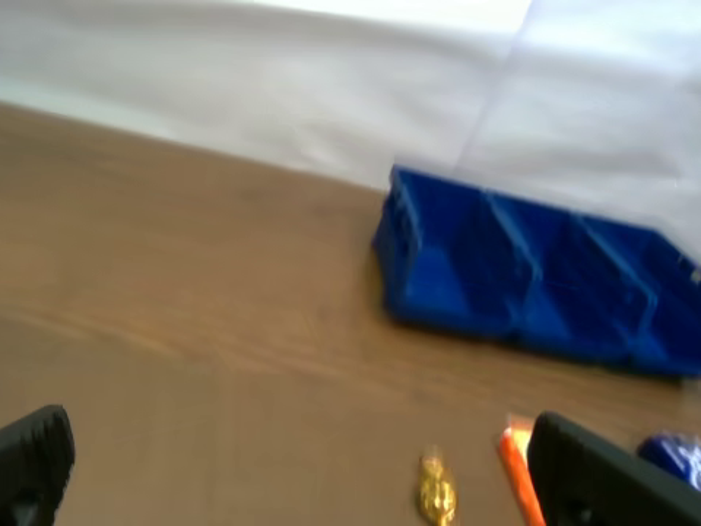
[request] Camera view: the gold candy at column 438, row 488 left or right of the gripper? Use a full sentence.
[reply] To center on the gold candy at column 438, row 488, the arm must translate right.
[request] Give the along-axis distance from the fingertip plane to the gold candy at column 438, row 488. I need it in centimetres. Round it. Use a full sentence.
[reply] In the pointing direction, the distance still to close between the jaws and the gold candy at column 438, row 488 is 12 cm.
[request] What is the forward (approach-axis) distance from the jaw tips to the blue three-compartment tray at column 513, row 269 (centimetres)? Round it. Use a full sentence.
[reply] The forward distance from the fingertips along the approach axis to the blue three-compartment tray at column 513, row 269 is 28 cm.
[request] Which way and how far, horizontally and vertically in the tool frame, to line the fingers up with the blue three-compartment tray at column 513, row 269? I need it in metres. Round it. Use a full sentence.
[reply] In the gripper's own frame, pointing the fingers straight at the blue three-compartment tray at column 513, row 269 calls for a shift of 0.18 m to the right and 0.10 m down.
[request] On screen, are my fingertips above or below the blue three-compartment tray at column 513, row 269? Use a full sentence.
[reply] In the picture, the fingertips are below the blue three-compartment tray at column 513, row 269.
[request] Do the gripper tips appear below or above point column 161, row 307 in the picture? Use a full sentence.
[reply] The gripper tips appear below point column 161, row 307 in the picture.
